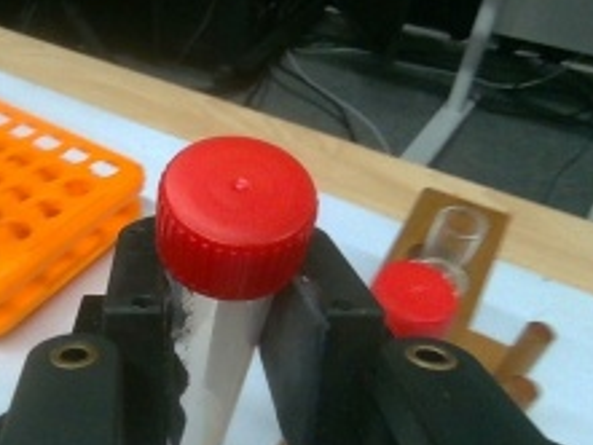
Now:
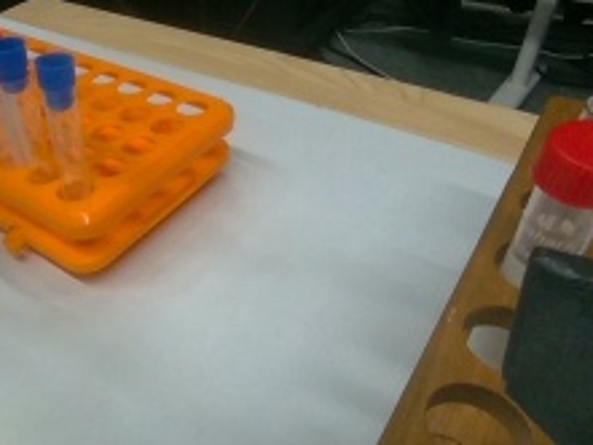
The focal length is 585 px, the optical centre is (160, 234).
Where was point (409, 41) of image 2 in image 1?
[354, 63]
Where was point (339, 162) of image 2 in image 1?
hidden
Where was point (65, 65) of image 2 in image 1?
out of view
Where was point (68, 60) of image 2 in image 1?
out of view
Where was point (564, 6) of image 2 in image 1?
[497, 39]
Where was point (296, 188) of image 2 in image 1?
hidden
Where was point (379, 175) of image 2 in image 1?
hidden
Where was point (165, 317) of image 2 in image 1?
hidden
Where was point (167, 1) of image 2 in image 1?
[120, 14]
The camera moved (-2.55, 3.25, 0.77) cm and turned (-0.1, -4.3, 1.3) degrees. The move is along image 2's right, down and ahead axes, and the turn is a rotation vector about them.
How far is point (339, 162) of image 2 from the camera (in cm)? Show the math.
In image 1: hidden, so can't triangulate
Estimated depth ≈ 35.2 cm
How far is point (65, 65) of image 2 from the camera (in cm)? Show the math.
In image 1: out of view, so can't triangulate
Estimated depth ≈ 23.0 cm
